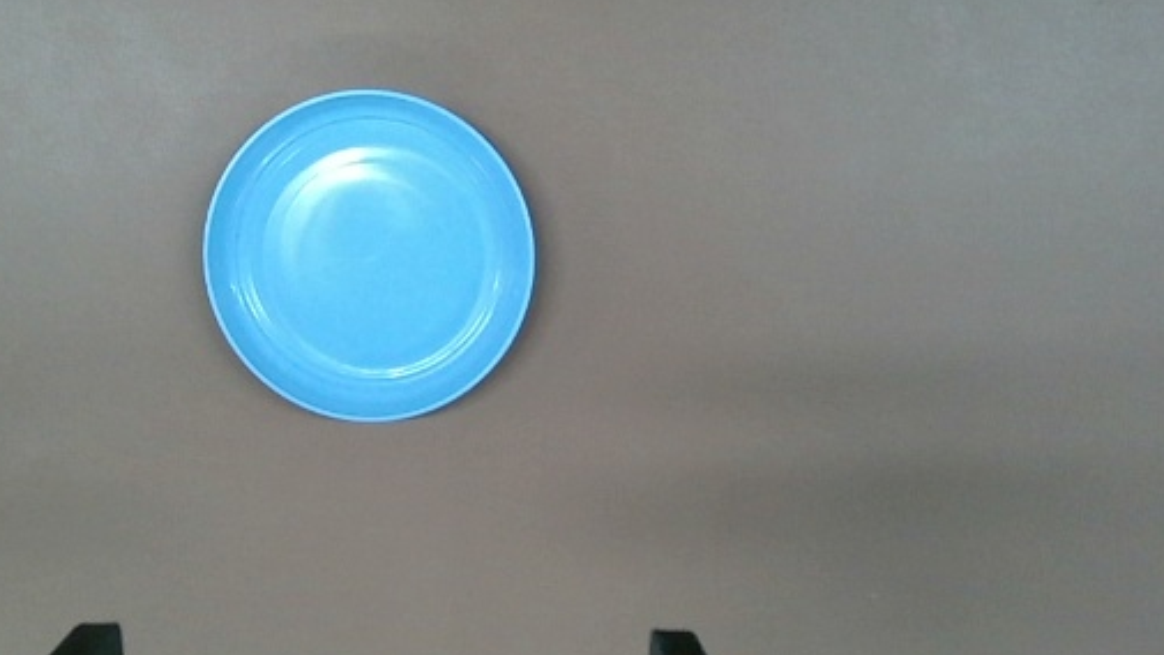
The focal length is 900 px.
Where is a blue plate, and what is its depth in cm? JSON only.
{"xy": [369, 259], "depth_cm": 54.7}
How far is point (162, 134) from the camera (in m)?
0.551
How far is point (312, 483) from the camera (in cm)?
57.8
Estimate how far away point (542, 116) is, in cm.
53.9
